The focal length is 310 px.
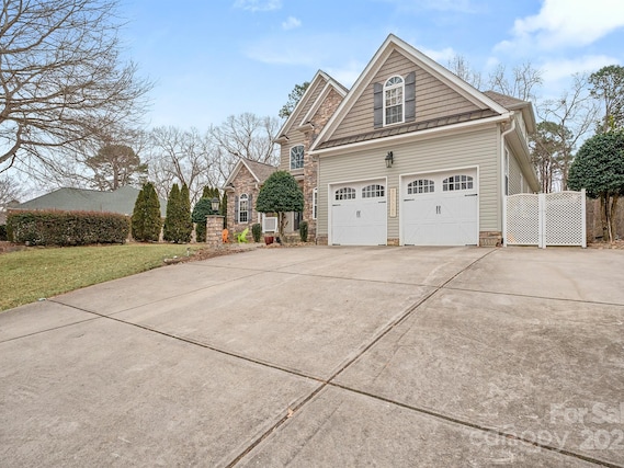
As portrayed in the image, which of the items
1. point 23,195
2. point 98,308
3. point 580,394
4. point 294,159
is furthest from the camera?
point 23,195

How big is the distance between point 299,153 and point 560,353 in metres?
15.5

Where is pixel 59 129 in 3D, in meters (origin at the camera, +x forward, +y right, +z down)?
(10.08, -8.18, -3.38)

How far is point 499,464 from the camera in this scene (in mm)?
1277

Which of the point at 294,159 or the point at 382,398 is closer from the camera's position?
the point at 382,398

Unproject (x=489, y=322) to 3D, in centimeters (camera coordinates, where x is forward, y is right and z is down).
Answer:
(269, 154, 77)

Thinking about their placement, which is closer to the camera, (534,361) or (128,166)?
(534,361)

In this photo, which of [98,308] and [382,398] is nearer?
[382,398]

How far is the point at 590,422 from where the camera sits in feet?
4.91

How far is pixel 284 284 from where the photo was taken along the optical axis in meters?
4.48

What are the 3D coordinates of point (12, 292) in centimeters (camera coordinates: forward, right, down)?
(524, -504, 98)

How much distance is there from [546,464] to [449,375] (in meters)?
0.70

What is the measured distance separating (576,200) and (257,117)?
30.8 meters

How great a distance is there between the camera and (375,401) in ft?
5.72

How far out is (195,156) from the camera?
33523 millimetres

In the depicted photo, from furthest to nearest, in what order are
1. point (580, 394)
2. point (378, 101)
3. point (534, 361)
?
point (378, 101) → point (534, 361) → point (580, 394)

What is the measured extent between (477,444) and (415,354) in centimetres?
85

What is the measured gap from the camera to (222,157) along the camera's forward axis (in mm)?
33955

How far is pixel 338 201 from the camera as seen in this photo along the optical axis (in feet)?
36.3

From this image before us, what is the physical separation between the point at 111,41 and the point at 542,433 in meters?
12.7

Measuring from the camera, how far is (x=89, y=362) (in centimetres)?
246

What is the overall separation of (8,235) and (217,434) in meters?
15.9

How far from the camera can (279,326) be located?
2.96 metres
